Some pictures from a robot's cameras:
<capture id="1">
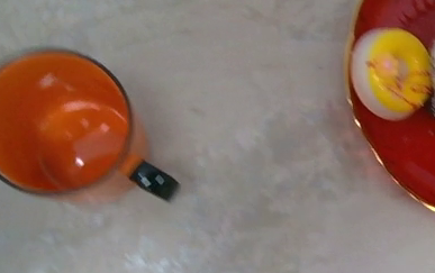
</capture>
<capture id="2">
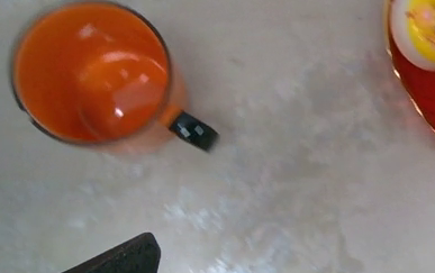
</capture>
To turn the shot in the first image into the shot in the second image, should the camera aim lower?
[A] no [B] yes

B

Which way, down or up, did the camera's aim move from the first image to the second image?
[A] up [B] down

B

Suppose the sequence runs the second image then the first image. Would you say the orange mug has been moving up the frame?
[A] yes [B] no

B

